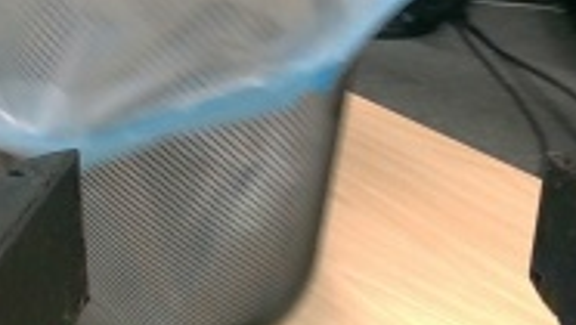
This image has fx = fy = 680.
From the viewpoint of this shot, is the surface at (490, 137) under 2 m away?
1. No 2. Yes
2
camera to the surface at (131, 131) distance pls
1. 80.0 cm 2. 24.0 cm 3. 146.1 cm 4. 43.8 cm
2
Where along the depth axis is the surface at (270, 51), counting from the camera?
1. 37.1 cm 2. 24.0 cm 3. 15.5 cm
2
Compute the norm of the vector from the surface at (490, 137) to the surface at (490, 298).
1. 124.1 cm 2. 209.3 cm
1
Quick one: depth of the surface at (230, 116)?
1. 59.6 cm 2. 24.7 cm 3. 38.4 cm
2
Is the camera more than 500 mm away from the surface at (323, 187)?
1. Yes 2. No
2
